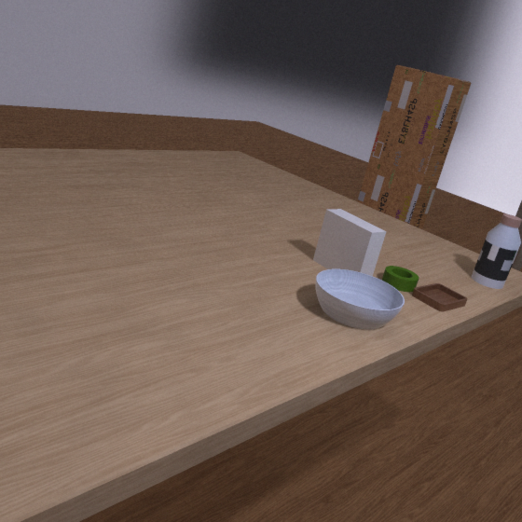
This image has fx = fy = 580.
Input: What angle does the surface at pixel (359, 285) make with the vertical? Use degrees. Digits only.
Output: 23
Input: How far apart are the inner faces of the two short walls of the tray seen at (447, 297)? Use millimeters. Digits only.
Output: 63
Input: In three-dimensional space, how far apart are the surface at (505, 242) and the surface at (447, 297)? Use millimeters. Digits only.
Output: 157
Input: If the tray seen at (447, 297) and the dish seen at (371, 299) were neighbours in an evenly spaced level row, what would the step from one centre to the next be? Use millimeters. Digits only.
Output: 179
